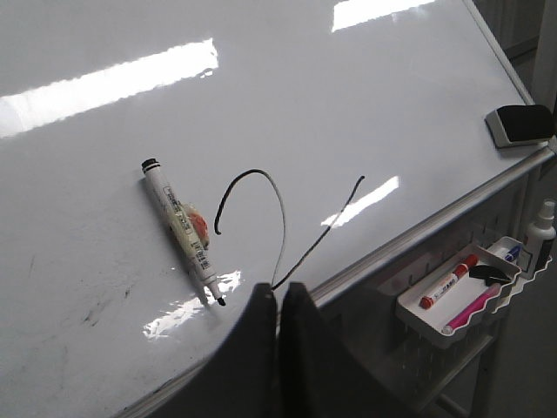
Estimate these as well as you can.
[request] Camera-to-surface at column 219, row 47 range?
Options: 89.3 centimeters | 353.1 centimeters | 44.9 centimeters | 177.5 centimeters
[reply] 44.9 centimeters
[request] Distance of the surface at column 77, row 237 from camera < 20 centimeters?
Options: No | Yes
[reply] No
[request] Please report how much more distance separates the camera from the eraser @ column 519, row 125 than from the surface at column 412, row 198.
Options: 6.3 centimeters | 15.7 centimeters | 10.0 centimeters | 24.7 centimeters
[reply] 10.0 centimeters
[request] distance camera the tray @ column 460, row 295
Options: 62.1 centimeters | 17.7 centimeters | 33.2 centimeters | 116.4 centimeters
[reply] 62.1 centimeters
